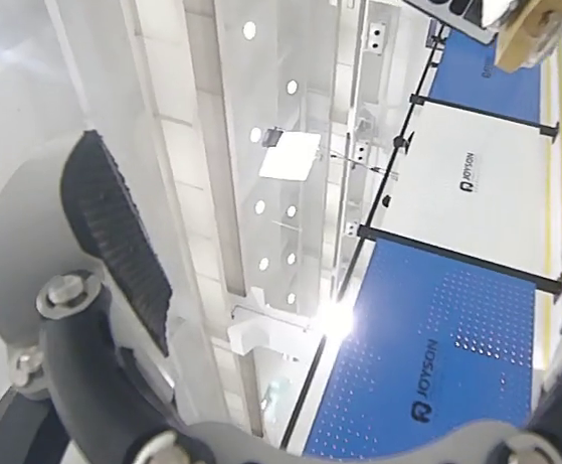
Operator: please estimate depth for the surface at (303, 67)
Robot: 6.49 m.
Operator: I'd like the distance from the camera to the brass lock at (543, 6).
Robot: 0.16 m.
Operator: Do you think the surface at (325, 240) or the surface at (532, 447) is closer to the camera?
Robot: The surface at (532, 447).
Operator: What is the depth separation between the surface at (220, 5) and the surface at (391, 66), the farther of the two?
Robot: 1.33 m.
